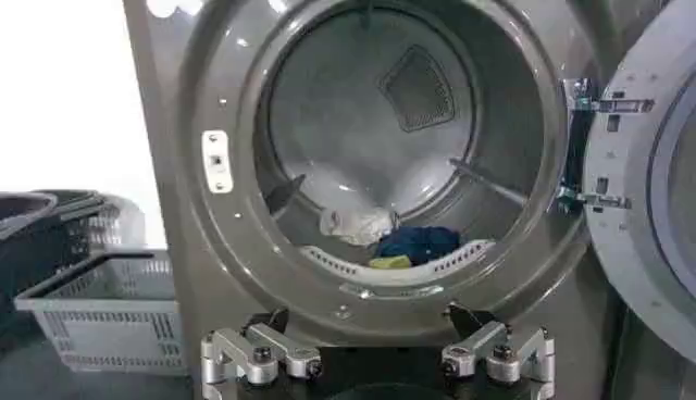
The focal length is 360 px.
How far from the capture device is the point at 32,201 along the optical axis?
120mm

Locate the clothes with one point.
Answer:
(413, 245)

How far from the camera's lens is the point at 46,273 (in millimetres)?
115

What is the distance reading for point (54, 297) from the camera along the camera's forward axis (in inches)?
3.91

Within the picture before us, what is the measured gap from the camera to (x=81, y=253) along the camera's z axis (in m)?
0.127
